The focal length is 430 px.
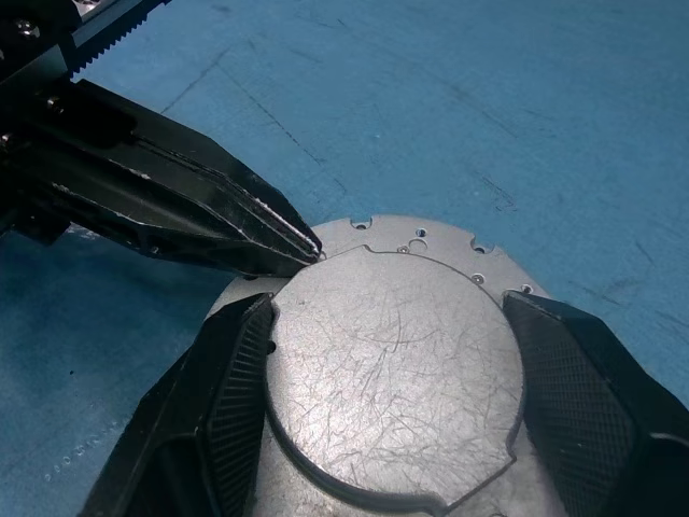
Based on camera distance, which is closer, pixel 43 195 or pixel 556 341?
pixel 556 341

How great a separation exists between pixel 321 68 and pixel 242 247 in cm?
15.6

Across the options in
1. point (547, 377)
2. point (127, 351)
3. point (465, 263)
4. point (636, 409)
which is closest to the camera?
point (636, 409)

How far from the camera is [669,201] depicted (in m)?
0.180

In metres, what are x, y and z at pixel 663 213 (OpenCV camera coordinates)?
(0.137, -0.018, 0.176)

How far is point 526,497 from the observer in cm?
7.7

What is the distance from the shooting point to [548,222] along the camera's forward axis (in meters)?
0.172

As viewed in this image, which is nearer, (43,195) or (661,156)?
(43,195)

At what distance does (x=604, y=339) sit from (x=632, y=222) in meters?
0.128

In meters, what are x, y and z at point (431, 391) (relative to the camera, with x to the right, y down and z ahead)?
(0.019, 0.027, 0.085)

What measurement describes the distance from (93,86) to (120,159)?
28 mm

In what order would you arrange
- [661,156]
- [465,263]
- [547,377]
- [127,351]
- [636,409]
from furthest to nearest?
1. [661,156]
2. [127,351]
3. [465,263]
4. [547,377]
5. [636,409]

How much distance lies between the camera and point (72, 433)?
4.76 inches

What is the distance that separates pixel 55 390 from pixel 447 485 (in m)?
0.117

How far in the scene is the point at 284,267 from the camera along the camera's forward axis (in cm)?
10.7

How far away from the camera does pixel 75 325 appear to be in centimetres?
13.8

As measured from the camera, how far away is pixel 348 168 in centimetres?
18.5

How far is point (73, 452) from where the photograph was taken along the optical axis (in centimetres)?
11.8

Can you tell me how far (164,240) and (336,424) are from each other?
59 millimetres

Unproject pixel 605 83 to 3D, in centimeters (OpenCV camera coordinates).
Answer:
(14.4, -9.3, 22.5)

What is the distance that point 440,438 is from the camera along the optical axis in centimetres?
7.9

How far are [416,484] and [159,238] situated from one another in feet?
0.254

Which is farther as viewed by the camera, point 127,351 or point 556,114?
point 556,114
